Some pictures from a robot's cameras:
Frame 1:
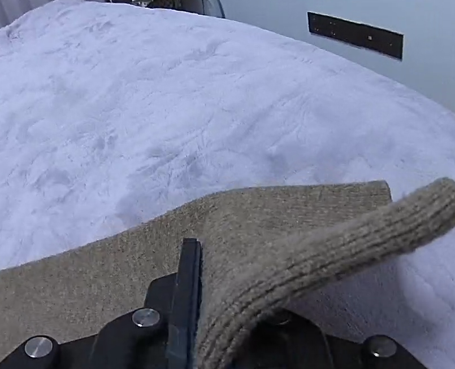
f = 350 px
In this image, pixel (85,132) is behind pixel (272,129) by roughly 74 mm.
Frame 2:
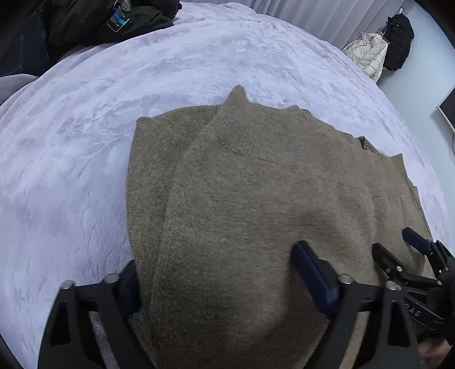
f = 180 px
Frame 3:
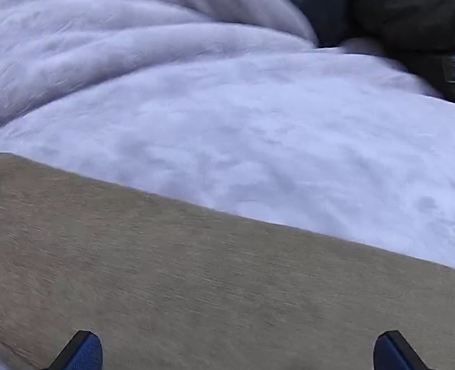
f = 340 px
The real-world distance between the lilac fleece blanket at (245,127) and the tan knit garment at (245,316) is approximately 148 mm.
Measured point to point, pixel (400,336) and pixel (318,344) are 63 mm apart.
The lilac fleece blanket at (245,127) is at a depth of 256 mm.
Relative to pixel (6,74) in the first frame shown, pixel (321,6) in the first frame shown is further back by 569 mm.
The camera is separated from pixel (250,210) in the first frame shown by 154 mm.
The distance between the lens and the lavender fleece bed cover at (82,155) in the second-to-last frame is 110 mm.
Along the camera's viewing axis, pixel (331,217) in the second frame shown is 120 mm out.
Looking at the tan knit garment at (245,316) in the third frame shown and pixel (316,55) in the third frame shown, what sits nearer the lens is the tan knit garment at (245,316) in the third frame shown.
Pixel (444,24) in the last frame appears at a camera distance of 345 mm.
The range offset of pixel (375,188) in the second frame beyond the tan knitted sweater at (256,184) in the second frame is 49 mm.
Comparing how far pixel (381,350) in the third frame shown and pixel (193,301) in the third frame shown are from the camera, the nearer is pixel (381,350) in the third frame shown.
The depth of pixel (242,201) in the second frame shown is 109 mm.
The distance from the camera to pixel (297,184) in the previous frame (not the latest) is 127 mm.
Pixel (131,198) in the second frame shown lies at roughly 94 mm from the camera.
